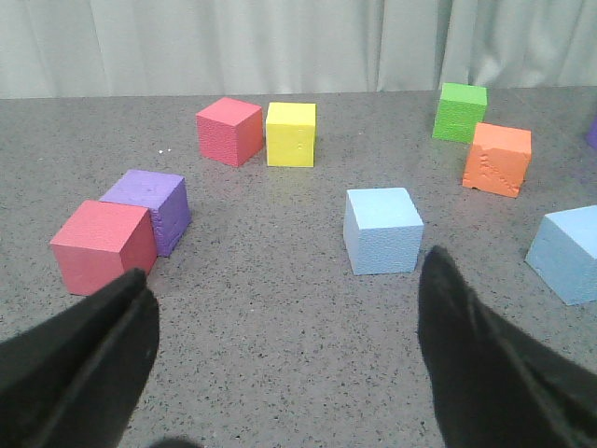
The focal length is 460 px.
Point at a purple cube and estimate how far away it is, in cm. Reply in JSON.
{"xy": [160, 191], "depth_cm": 44.0}
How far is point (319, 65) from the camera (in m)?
0.759
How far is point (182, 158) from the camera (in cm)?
60.4
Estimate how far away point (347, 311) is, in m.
0.404
